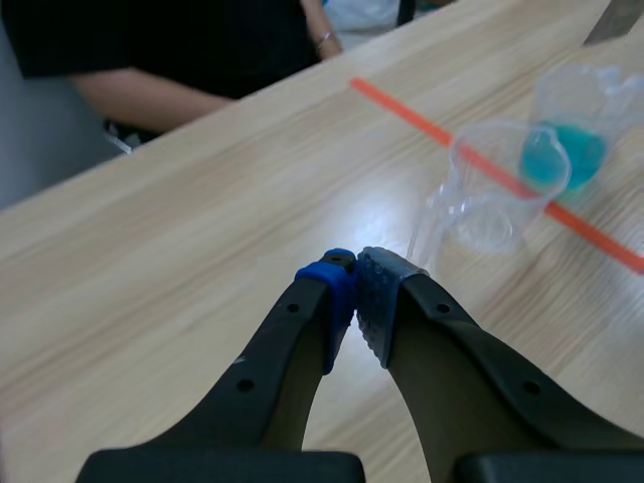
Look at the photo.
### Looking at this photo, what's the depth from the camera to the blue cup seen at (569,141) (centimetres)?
38.2 centimetres

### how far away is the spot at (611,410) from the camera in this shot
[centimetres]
28.6 centimetres

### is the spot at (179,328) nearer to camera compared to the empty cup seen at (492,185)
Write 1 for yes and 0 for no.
1

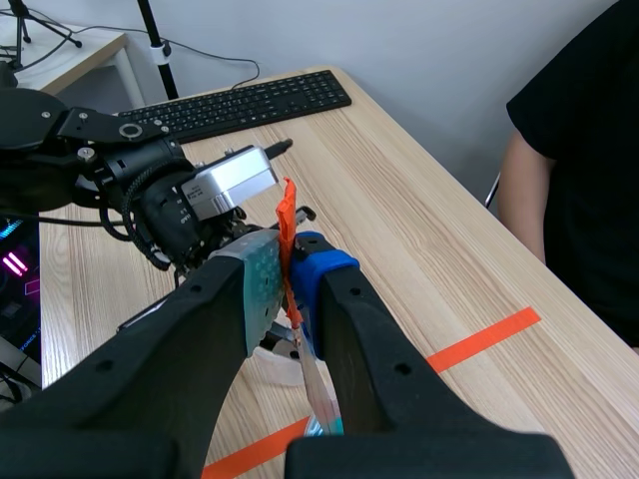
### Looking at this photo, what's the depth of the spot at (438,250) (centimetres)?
53.9 centimetres

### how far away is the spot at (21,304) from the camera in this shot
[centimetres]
103.2 centimetres

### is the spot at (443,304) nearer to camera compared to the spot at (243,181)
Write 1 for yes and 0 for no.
0

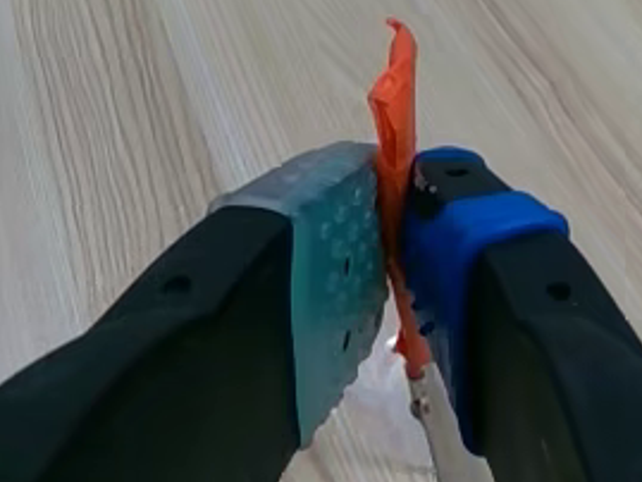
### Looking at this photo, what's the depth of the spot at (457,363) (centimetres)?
11.0 centimetres

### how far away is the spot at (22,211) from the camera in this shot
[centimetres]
52.2 centimetres

